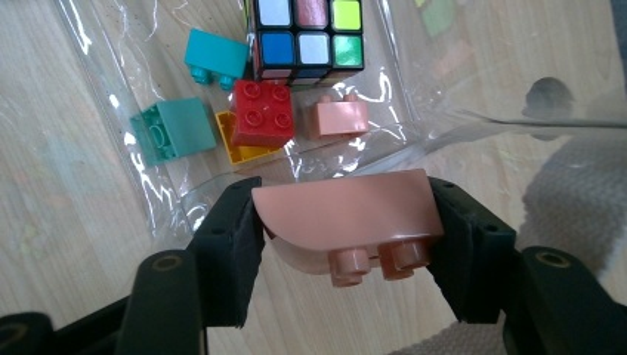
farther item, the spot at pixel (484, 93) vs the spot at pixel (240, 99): The spot at pixel (484, 93)
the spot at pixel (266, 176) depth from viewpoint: 9 inches
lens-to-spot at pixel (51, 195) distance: 7 inches
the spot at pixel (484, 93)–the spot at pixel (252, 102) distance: 7 inches
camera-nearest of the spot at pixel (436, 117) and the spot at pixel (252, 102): The spot at pixel (252, 102)
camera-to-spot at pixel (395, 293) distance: 10 inches
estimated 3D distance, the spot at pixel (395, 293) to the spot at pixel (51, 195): 10 inches
